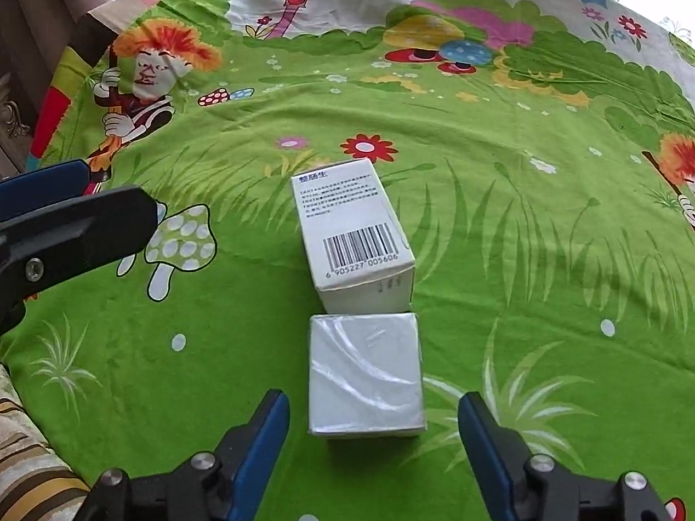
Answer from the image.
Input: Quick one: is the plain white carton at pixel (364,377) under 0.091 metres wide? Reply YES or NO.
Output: YES.
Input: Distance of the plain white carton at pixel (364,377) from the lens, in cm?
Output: 11.3 centimetres.
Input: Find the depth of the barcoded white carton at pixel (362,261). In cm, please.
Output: 12.6 centimetres.
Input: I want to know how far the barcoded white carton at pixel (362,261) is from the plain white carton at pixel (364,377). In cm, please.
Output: 4.3 centimetres.
